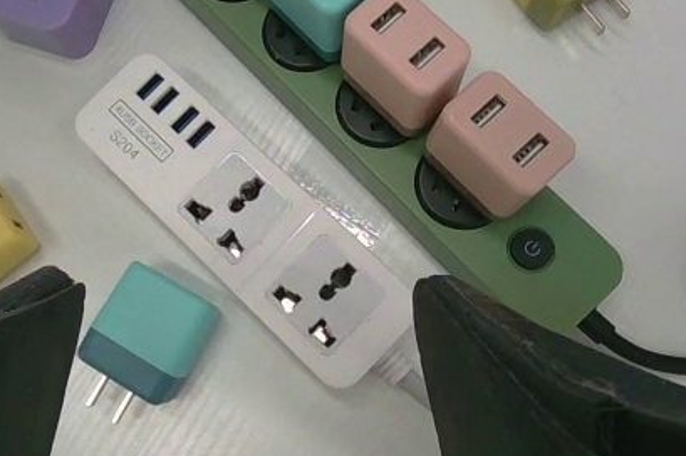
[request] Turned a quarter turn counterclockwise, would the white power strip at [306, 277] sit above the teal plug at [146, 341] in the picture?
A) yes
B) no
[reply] A
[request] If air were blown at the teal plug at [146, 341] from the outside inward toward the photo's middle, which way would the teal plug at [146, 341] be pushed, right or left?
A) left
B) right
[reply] B
